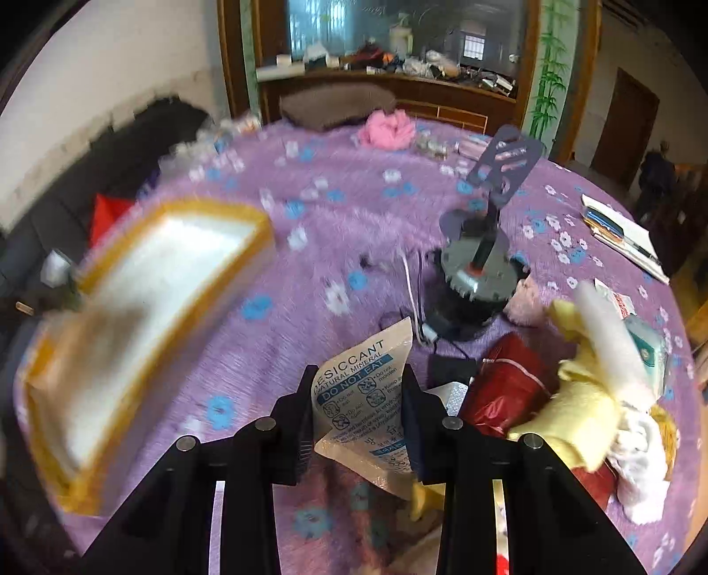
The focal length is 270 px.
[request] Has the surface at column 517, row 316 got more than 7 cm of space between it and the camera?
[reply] Yes
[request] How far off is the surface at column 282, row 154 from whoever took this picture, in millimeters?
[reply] Roughly 387 mm
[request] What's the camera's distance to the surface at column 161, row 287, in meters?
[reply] Roughly 0.213 m
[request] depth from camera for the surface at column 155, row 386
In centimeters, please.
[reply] Roughly 13.3 cm
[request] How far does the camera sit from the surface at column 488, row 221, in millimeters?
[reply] Roughly 260 mm
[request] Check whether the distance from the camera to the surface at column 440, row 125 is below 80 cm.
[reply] Yes
